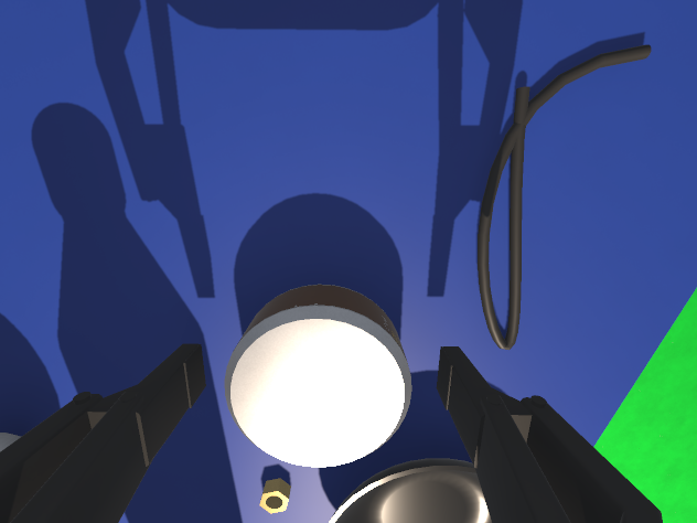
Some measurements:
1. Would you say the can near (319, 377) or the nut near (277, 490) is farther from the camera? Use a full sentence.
Of the can near (319, 377) and the nut near (277, 490), the one with the larger depth is the nut.
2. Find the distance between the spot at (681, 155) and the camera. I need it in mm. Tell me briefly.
The spot at (681, 155) sits 148 millimeters from the camera.
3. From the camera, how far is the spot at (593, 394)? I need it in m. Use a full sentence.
In this image, the depth of the spot at (593, 394) is roughly 0.183 meters.
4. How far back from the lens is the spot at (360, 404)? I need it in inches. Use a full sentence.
In camera coordinates, the spot at (360, 404) has a depth of 5.5 inches.
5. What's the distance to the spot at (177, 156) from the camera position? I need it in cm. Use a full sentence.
The z-distance from the camera to the spot at (177, 156) is 14.4 centimeters.
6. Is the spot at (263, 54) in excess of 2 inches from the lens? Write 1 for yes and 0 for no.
1
